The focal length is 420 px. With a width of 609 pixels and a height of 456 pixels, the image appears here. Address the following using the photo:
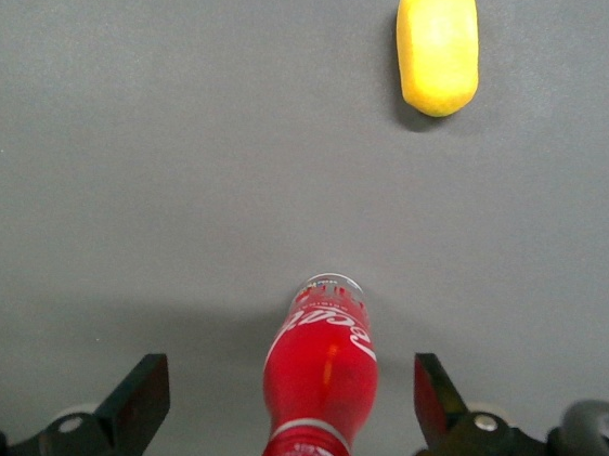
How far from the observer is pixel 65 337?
12.40 inches

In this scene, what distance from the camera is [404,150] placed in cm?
28.2

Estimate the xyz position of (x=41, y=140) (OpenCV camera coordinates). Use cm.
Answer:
(-18.9, -6.3, 30.1)

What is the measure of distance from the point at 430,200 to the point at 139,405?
221 millimetres

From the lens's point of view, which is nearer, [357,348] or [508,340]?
[357,348]

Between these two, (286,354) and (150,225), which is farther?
(150,225)

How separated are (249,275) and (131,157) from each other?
119mm

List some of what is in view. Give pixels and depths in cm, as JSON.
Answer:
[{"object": "yellow lemon", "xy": [438, 43], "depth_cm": 23.2}, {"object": "coke bottle", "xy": [323, 380], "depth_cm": 15.4}]

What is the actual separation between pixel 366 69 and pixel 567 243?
0.181 meters

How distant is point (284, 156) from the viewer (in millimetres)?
288

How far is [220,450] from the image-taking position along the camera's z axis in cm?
31.4

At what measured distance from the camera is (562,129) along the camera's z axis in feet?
0.892

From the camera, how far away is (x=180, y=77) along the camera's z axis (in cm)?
28.8

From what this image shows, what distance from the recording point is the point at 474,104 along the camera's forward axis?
0.275 metres

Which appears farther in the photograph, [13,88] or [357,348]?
[13,88]

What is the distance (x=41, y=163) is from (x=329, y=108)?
8.32 inches

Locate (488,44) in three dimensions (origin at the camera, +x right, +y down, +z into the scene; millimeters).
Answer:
(122, -122, 270)

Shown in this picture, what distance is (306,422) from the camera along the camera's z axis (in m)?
0.130
